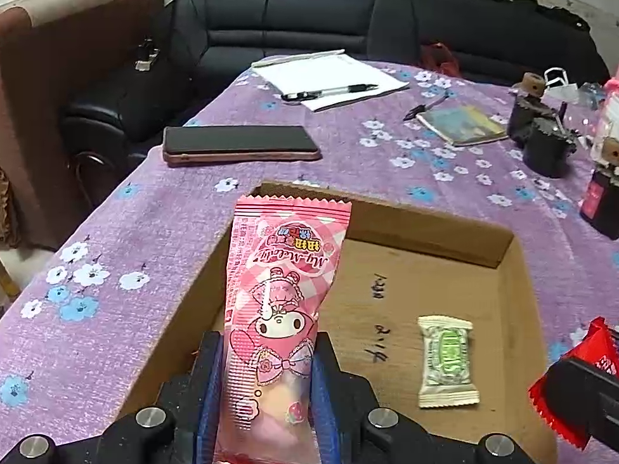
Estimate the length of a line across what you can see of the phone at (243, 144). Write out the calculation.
True size ≈ 15.8 cm
Edges: (163, 146), (315, 143)
Apparent size = √((315 - 163)² + (146 - 143)²) = 152 px
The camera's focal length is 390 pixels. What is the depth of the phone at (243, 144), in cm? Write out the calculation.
Depth = focal length × true size / apparent size = 390 × 15.8 / 152 = 40.5 cm
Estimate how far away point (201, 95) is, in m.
1.461
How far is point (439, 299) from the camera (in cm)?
24.8
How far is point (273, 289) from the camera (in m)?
0.115
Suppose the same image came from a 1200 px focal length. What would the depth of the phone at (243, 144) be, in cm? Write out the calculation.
Depth = focal length × true size / apparent size = 1200 × 15.8 / 152 = 124.7 cm
